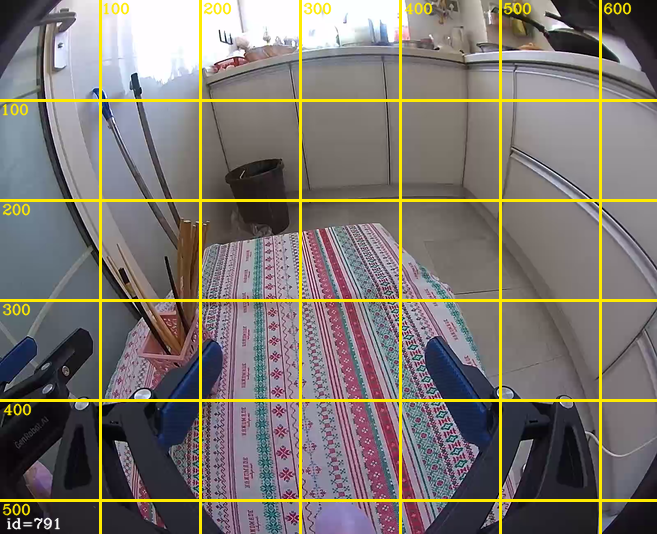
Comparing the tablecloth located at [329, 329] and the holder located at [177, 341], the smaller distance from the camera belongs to the holder.
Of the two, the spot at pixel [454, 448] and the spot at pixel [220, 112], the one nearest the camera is the spot at pixel [454, 448].
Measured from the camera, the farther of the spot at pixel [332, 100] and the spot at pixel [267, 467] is the spot at pixel [332, 100].
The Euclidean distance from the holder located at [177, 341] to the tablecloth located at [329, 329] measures 0.224 m.
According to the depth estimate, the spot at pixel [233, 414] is 0.285 m from the camera.
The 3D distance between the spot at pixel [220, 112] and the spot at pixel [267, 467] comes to 1.316 m.
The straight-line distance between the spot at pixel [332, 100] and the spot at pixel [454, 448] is 1.210 m.
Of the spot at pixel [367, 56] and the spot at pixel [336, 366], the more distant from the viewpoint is the spot at pixel [367, 56].
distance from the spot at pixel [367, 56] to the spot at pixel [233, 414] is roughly 1.260 m
